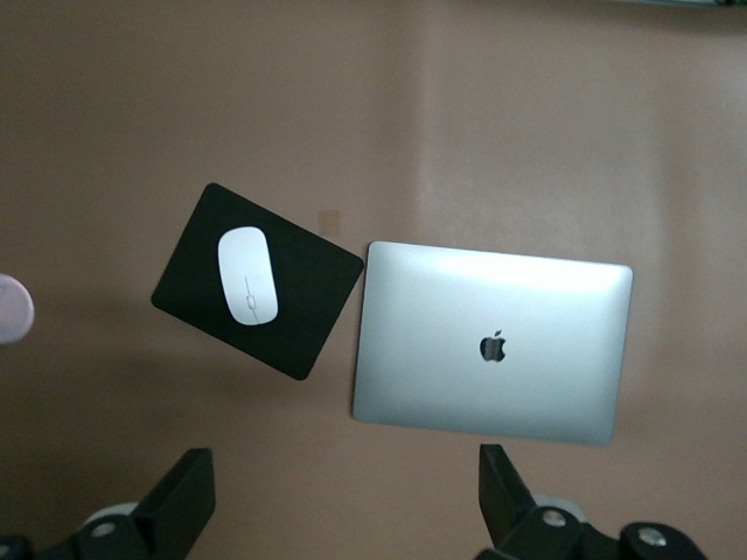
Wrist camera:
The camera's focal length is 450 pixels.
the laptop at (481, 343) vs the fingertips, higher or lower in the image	higher
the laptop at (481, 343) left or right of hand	right
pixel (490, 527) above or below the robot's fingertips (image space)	below
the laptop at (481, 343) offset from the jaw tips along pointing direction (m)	0.355
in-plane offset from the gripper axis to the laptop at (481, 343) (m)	right by 0.130, down by 0.036
